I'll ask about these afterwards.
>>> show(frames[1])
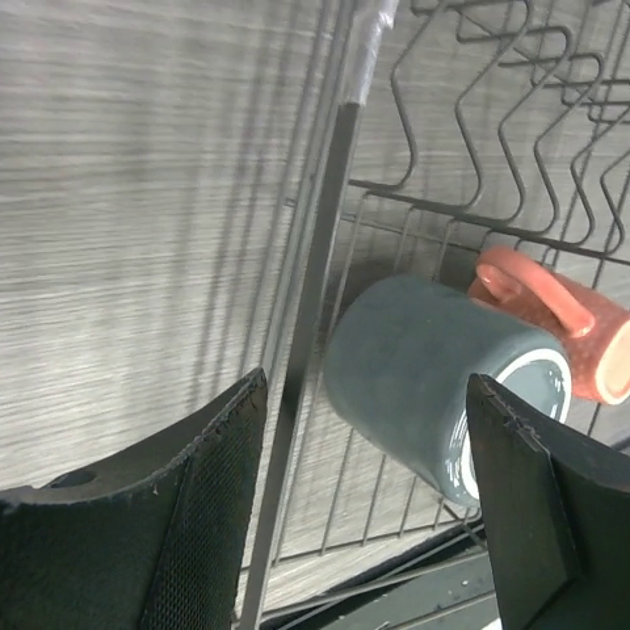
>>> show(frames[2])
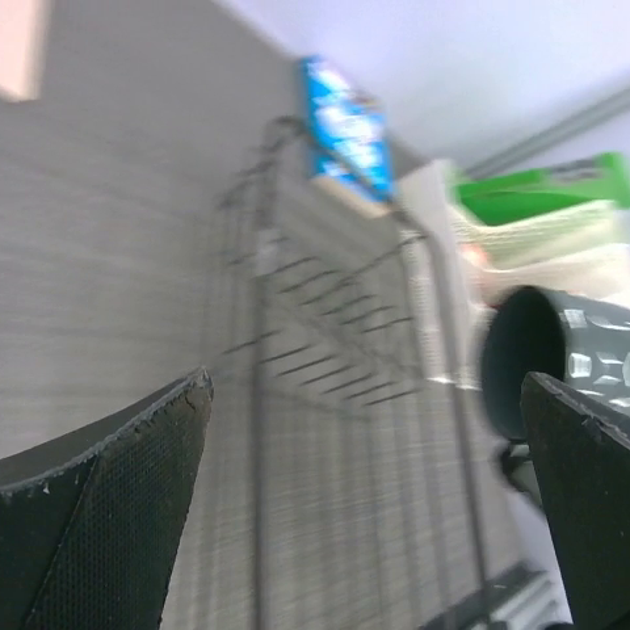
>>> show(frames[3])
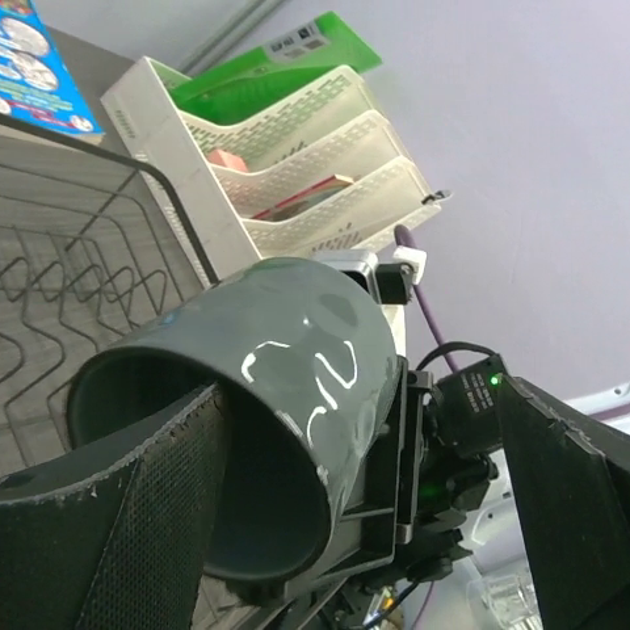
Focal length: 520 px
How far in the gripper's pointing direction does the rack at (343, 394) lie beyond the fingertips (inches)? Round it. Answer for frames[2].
8 in.
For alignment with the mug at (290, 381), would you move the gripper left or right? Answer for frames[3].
Left.
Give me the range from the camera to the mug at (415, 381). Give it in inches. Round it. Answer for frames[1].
8 in.
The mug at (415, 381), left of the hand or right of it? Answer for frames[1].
Right.
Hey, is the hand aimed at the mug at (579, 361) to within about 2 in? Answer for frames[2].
Nope.
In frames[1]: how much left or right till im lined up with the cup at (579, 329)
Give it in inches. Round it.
Right by 4 in.
